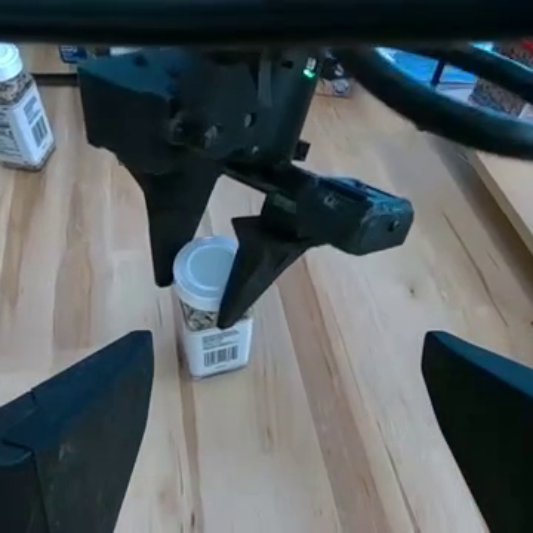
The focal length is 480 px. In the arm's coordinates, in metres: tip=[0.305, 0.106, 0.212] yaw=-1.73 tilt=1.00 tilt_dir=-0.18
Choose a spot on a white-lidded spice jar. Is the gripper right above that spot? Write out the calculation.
White-lidded spice jar: at (215, 347)
Spot straight below the gripper: (250, 523)
Gap right in the picture ≈ -0.024 m
Gap up in the picture ≈ 0.095 m
Picture right, in the arm's axes = (cos(yaw), sin(yaw)) = (cos(-1.73), sin(-1.73)) = (-0.159, -0.987)
Picture up, in the arm's axes = (-sin(yaw), cos(yaw)) = (0.987, -0.159)
Move = gap right · picture right + gap up · picture up = -0.024 · (-0.159, -0.987) + 0.095 · (0.987, -0.159) = (0.098, 0.009) m
Target = tip + move = (0.305, 0.106) + (0.098, 0.009) = (0.403, 0.115) m
Length of the move = √(0.098² + 0.009²) = 0.098 m
Lined up (within 0.02 m)? 0.098 ≥ 0.02, so no
